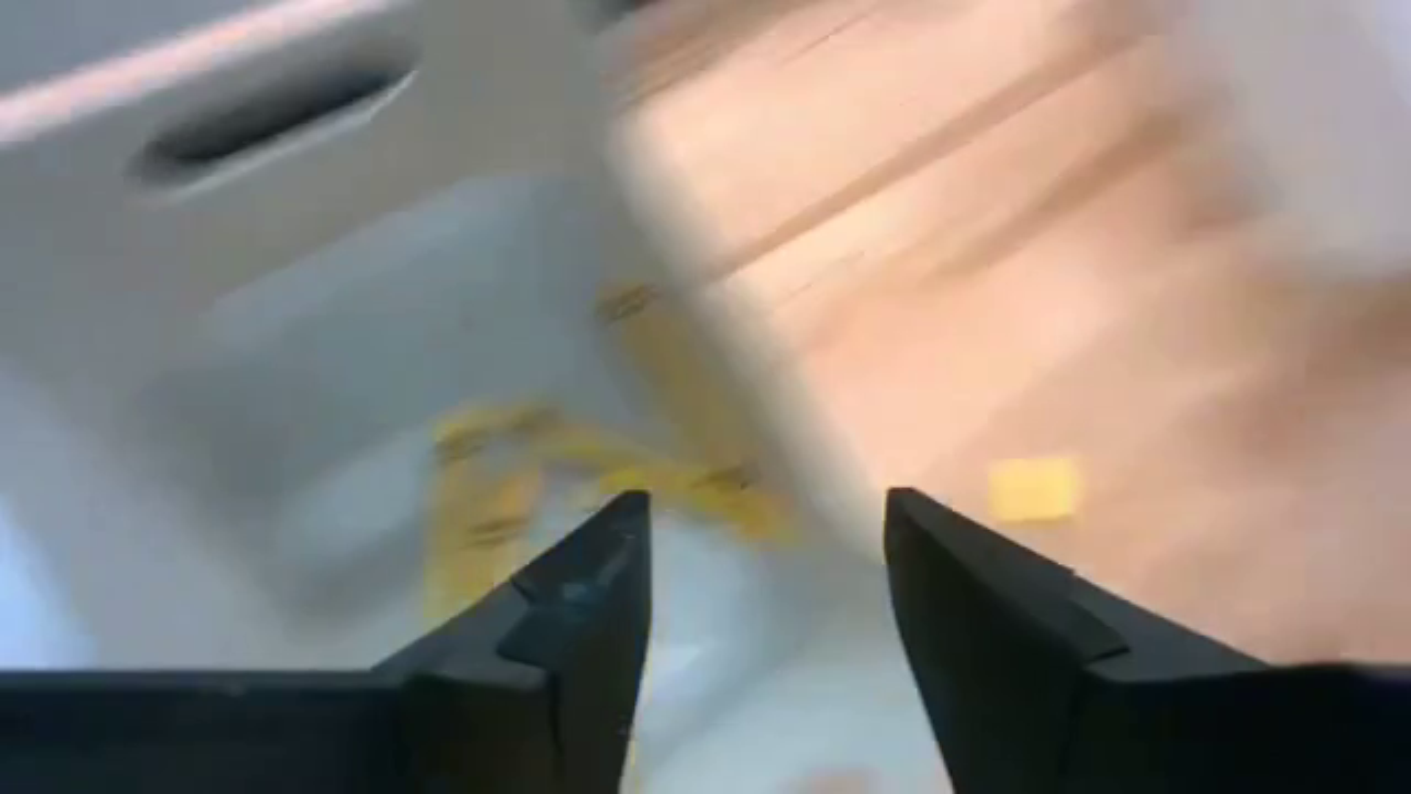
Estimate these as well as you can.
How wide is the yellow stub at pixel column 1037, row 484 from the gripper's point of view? About 2.2 centimetres across.
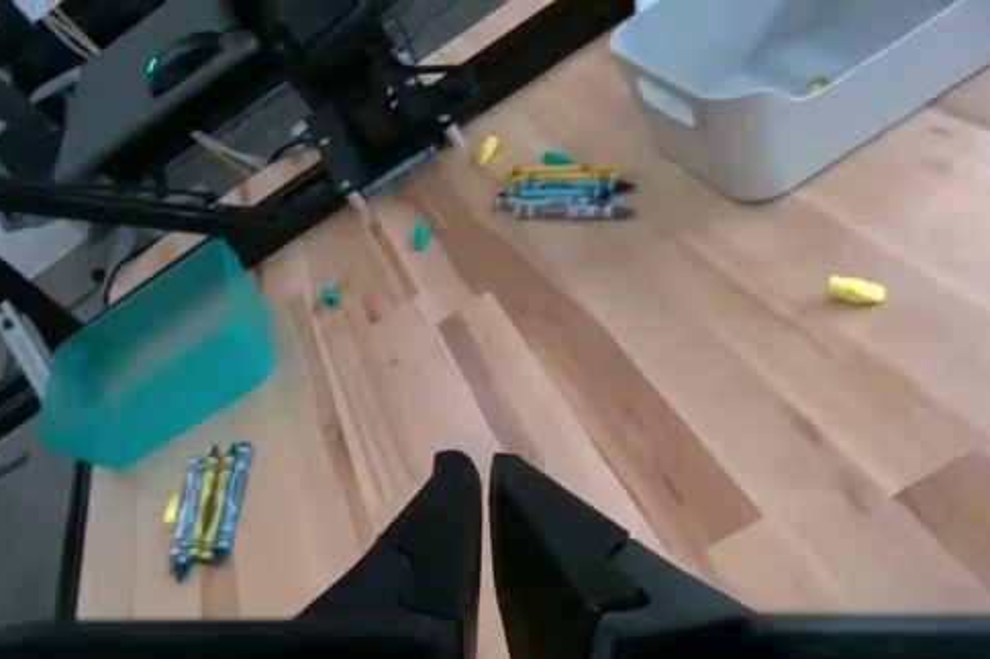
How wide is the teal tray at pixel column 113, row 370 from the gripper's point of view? About 19.4 centimetres across.
